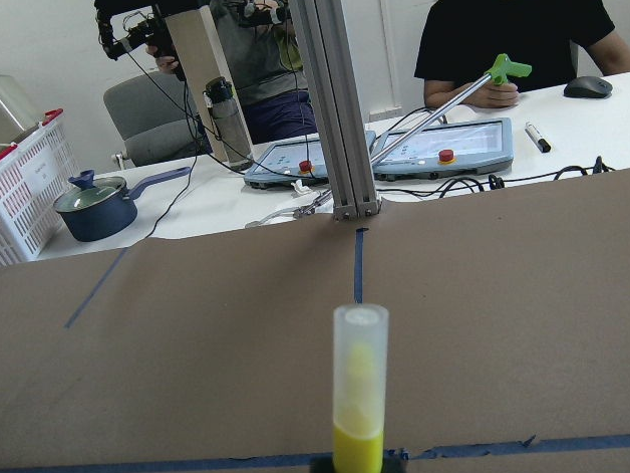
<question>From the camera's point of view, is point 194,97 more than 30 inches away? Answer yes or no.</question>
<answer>Yes</answer>
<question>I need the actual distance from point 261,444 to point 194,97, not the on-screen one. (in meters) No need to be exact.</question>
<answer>1.02 meters</answer>
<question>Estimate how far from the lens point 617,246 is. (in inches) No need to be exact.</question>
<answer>20 inches</answer>
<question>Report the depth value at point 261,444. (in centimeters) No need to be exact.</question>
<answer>40 centimeters</answer>
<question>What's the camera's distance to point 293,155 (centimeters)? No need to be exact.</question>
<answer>117 centimeters</answer>
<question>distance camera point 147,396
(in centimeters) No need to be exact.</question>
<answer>48 centimeters</answer>
